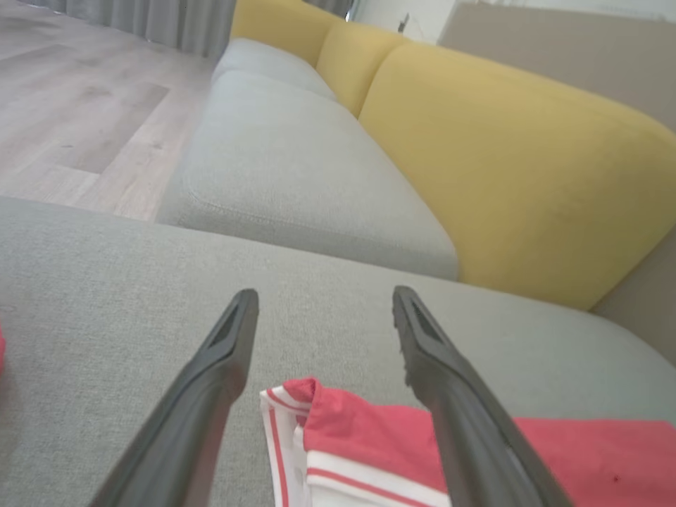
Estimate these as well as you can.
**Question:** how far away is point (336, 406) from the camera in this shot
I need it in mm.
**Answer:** 204 millimeters

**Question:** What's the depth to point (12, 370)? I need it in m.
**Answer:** 0.190 meters

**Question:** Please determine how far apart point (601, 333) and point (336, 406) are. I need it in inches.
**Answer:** 21.9 inches

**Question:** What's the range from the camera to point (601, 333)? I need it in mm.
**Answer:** 557 millimeters

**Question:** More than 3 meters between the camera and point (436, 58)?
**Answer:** Nope

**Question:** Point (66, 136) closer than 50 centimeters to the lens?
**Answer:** Nope

